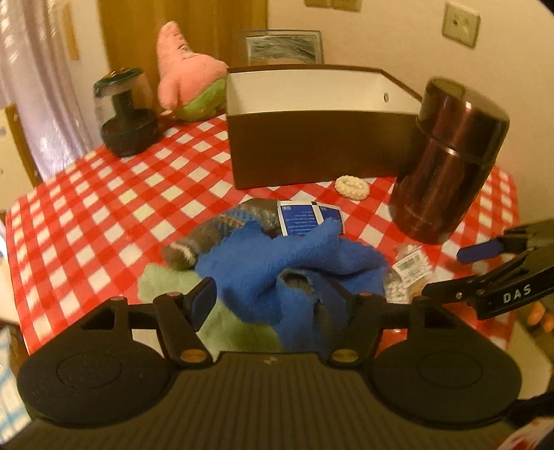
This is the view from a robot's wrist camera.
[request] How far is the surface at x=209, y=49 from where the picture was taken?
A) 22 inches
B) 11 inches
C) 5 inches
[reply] A)
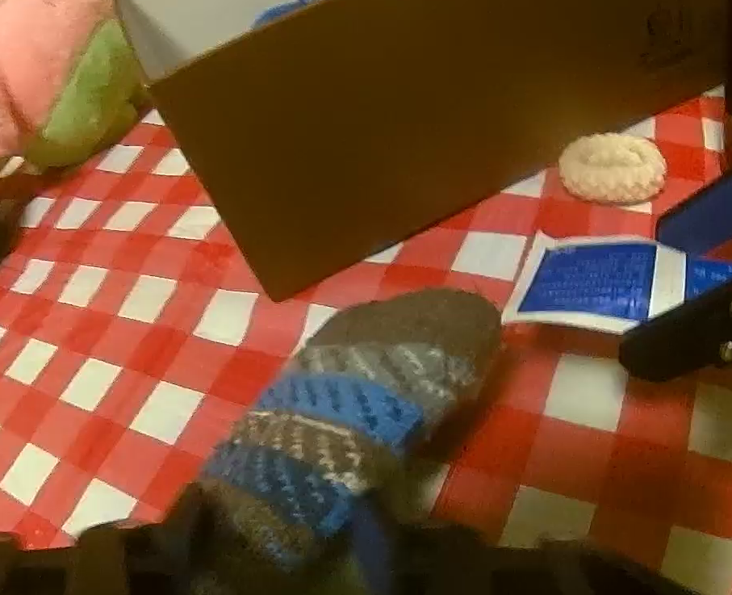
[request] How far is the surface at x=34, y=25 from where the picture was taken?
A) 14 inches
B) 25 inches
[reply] A)
